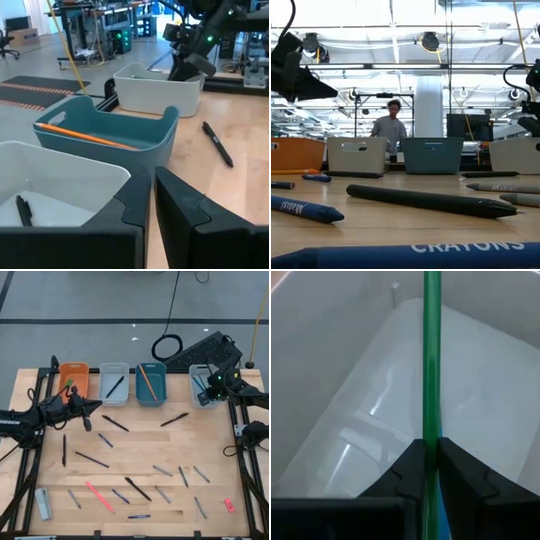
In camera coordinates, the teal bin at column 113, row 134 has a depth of 0.45 metres.
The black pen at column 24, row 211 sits 0.30 metres from the camera.
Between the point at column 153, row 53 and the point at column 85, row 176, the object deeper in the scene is the point at column 153, row 53.
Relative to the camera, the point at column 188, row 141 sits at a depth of 0.44 metres.
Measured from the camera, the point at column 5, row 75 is 4.04 metres away.
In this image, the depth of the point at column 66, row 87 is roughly 3.38 metres.
